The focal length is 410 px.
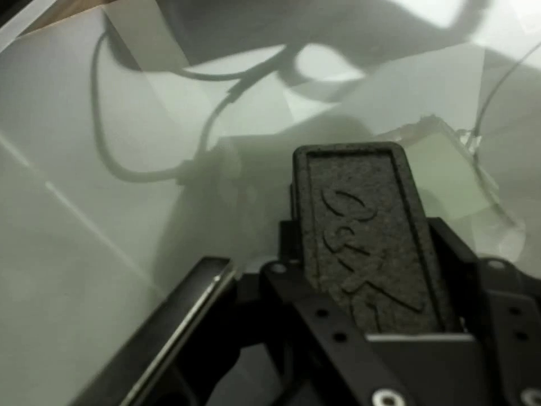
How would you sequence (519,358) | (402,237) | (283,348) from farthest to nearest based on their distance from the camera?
1. (402,237)
2. (283,348)
3. (519,358)

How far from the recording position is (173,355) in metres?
0.088

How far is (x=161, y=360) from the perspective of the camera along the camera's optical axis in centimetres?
8.7

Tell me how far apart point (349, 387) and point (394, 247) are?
0.268 ft

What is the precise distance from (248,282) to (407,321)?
0.051 m

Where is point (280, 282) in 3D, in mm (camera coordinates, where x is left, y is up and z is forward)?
(-3, -22, 115)

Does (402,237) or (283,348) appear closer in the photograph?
(283,348)

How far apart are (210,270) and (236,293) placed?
0.010m

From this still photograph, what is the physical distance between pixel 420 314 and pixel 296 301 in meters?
0.051

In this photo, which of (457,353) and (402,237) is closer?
(457,353)

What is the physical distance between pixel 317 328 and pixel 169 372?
0.031 m

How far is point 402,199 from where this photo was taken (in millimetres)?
158

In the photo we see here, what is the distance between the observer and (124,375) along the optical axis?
0.273ft

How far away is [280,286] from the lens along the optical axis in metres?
0.112

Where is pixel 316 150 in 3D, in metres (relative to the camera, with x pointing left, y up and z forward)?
(-0.020, 0.022, 0.176)

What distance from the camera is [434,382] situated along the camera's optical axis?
0.081 meters

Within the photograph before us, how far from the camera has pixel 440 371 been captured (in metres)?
0.084

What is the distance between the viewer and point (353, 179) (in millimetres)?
166

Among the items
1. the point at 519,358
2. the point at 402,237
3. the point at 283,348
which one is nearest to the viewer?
the point at 519,358

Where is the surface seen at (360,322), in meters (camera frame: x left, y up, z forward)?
(-0.028, -0.037, 0.128)

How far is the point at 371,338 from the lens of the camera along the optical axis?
3.74 inches
